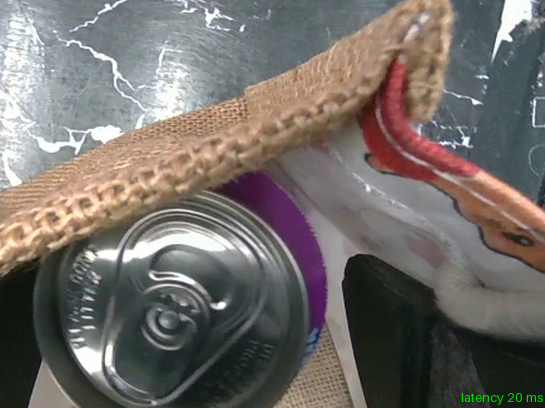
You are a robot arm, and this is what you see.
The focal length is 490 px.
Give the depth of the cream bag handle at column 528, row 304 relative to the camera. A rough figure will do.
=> 0.07 m
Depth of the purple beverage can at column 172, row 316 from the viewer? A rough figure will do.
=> 0.09 m
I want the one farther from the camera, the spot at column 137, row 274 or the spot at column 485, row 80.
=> The spot at column 485, row 80
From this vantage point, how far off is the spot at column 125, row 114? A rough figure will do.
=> 0.20 m
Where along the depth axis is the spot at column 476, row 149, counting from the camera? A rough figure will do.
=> 0.22 m
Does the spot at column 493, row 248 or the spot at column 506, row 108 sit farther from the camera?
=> The spot at column 506, row 108
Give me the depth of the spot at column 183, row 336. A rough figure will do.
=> 0.09 m
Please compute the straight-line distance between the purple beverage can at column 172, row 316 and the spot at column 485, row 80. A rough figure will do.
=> 0.17 m
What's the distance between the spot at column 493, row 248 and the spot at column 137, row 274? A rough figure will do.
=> 0.06 m
